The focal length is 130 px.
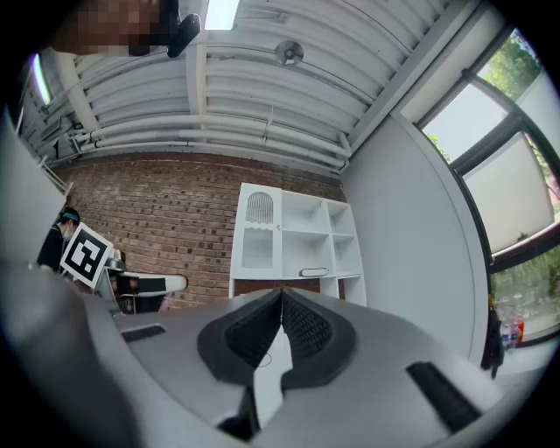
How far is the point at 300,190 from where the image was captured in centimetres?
149.3

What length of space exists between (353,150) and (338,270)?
1.487m

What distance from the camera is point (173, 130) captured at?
0.996 m

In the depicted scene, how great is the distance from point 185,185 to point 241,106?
1067 millimetres

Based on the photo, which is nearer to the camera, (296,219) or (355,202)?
(296,219)

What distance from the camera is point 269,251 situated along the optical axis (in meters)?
0.800

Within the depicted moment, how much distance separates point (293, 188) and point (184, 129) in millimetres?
1368

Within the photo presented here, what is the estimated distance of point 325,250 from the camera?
1016 mm

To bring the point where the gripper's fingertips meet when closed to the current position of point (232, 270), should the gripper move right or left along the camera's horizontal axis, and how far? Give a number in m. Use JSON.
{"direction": "left", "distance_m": 0.271}

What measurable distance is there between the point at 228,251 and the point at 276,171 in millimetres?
1054

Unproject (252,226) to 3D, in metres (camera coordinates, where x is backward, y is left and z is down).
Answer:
(-0.820, 0.188, 0.012)

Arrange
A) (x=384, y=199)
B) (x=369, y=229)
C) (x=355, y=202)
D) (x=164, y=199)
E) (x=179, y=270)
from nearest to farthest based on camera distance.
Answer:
1. (x=179, y=270)
2. (x=164, y=199)
3. (x=384, y=199)
4. (x=369, y=229)
5. (x=355, y=202)

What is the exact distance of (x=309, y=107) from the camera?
1.187 m

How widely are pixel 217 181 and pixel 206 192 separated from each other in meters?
0.165

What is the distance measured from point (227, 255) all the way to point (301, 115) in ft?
5.560

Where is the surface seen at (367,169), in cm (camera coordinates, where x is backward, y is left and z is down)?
(-135.1, -101.1, -65.7)

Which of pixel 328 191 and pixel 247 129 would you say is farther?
pixel 328 191

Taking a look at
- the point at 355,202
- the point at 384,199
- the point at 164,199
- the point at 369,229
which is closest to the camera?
the point at 164,199

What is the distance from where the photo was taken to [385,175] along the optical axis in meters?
1.107

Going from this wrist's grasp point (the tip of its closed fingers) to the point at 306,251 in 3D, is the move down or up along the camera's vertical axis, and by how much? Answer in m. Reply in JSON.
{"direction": "down", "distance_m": 0.190}

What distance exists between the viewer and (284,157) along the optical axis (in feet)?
4.654

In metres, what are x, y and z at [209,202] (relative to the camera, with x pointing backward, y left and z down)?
(-1.121, 0.671, -0.202)

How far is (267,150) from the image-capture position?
53.20 inches

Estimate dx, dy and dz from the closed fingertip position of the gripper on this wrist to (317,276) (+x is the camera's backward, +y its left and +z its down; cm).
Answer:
(-71.3, -23.6, 28.7)

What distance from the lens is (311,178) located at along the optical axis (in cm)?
162.9

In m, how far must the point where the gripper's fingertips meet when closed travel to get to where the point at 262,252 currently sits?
0.699

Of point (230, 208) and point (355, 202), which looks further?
point (355, 202)
